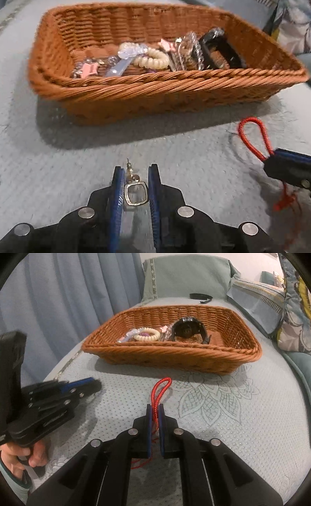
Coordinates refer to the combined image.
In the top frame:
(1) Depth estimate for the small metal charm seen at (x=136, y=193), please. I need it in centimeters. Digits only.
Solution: 12.2
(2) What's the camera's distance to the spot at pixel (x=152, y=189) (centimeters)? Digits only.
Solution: 9.6
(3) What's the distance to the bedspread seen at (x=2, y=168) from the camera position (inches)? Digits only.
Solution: 5.0
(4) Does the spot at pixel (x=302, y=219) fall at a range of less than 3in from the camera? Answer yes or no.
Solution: No
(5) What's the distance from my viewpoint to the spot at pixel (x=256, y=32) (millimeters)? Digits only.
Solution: 256
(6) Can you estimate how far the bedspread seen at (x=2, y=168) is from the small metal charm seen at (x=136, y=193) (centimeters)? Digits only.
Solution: 10.6
